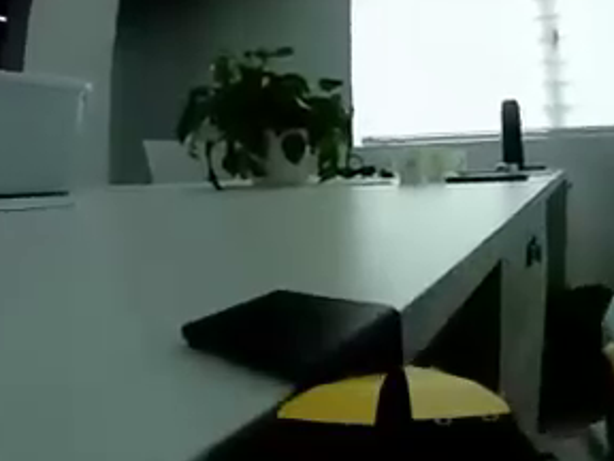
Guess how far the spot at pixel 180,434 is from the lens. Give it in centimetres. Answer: Approximately 8.5 centimetres.
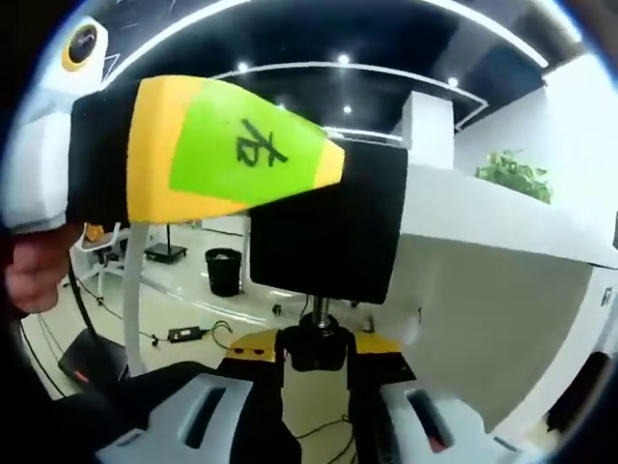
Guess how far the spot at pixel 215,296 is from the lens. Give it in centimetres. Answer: Approximately 125.0 centimetres.
